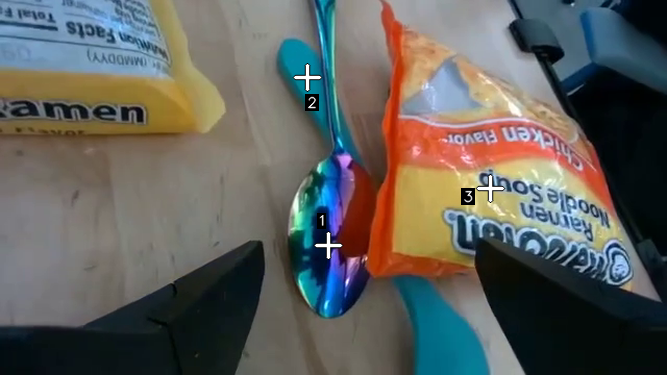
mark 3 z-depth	125 millimetres
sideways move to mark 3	47 millimetres right
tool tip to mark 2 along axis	53 millimetres
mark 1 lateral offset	13 millimetres left
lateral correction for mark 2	left
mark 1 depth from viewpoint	113 millimetres
